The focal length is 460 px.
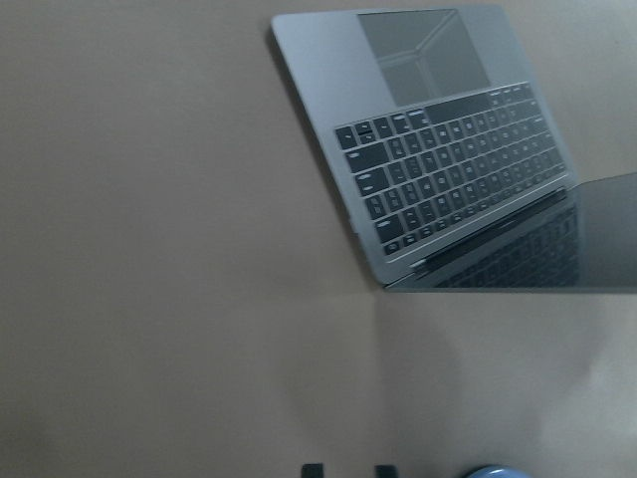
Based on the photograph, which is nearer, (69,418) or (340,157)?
(69,418)

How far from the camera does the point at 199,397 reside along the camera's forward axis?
0.253 m

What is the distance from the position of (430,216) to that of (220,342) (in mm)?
192

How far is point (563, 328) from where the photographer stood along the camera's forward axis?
43.5cm

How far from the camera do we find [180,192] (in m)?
0.275

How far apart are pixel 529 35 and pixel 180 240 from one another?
1.575 feet

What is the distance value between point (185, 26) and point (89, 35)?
62 mm

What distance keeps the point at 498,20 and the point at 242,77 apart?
32.3 cm

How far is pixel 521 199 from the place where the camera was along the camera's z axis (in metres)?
0.432

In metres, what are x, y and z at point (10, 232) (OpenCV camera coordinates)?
(-0.151, -0.005, 0.226)

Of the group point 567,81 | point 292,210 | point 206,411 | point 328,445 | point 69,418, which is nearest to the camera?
point 69,418

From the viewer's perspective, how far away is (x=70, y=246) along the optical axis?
238 millimetres

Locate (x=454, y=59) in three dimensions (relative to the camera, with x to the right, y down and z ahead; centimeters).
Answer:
(12.6, -17.0, 43.2)

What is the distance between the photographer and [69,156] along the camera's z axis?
24.8 centimetres

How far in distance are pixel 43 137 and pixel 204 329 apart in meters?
0.133

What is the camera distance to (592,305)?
1.537ft

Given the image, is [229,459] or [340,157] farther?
[340,157]

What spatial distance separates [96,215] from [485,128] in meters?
0.340

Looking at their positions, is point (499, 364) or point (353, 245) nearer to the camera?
point (353, 245)

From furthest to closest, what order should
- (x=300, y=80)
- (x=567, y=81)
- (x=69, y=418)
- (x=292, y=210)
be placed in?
(x=567, y=81)
(x=300, y=80)
(x=292, y=210)
(x=69, y=418)

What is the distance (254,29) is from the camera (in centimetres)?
33.2

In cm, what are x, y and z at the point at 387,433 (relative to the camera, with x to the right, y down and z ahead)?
(4.6, 12.8, 30.9)

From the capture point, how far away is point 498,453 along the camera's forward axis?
0.356m
